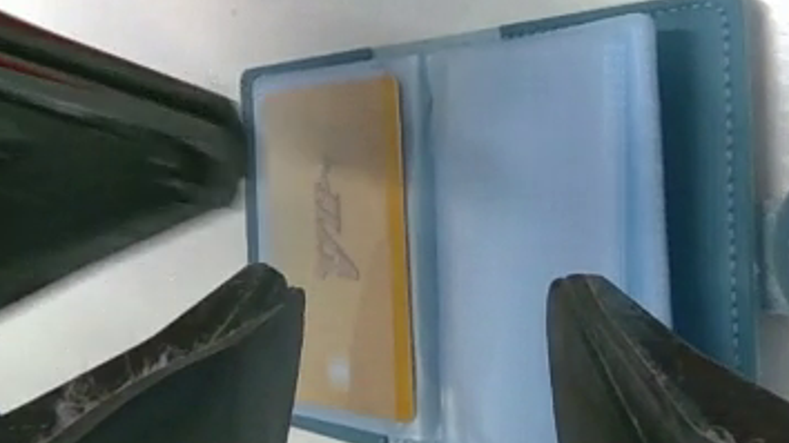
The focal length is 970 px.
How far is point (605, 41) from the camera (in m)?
0.198
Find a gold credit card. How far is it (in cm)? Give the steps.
Position in the image: (328, 128)
Edges: (326, 85), (342, 407)
Apparent size = √((342 − 326)² + (407 − 85)²) = 322 px
Real size ≈ 8.7 cm
Distance = focal length × real size ÷ apparent size = 970 × 8.7 ÷ 322 = 26.2 cm
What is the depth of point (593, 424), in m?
0.109
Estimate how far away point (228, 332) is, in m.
0.108
